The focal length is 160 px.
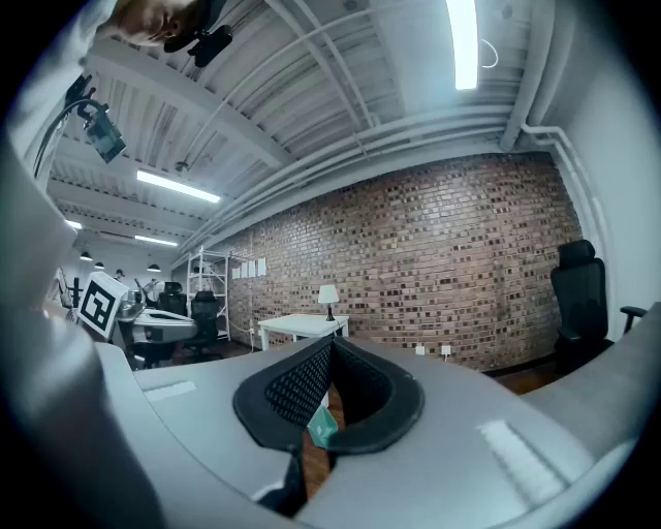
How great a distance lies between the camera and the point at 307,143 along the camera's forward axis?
1.825 metres

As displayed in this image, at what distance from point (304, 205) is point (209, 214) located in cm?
279.4

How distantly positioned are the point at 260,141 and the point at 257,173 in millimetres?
799

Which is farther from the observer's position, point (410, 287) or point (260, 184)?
point (260, 184)

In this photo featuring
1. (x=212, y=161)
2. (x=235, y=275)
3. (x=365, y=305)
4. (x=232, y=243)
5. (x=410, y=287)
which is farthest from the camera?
(x=232, y=243)

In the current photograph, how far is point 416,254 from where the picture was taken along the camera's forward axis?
4.748 feet

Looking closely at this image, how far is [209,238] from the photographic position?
12.654ft

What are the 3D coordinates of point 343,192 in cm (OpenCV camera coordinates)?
(13.3, -89.6, 193.9)

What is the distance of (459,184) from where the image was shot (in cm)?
129.3

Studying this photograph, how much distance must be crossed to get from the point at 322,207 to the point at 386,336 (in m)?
1.774

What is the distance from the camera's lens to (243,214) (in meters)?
2.999

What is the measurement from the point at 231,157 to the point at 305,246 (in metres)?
1.760

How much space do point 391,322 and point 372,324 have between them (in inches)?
8.24

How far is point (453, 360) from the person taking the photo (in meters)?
1.121

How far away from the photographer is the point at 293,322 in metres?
1.507

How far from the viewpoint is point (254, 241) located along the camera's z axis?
267.6 cm

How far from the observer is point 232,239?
3.110 metres

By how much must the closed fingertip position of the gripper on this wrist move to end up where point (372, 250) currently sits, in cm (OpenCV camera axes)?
(43.5, -16.6, 155.8)

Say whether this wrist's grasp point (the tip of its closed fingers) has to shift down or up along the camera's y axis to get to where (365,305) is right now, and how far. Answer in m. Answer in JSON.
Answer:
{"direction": "down", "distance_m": 0.428}

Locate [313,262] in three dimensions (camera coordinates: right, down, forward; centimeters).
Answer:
(-25.7, 2.7, 200.1)

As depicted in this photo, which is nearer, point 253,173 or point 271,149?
point 271,149

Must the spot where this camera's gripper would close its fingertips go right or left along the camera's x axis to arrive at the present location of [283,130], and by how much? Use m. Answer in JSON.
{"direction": "left", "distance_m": 0.630}

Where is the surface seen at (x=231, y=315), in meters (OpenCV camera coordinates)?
(-2.099, 1.136, 2.784)

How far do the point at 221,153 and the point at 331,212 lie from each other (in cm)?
185.6

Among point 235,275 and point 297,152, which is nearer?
point 297,152

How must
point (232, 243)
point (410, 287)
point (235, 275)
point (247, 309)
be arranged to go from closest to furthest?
point (410, 287)
point (247, 309)
point (235, 275)
point (232, 243)

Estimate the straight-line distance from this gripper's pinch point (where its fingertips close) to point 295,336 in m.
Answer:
2.063
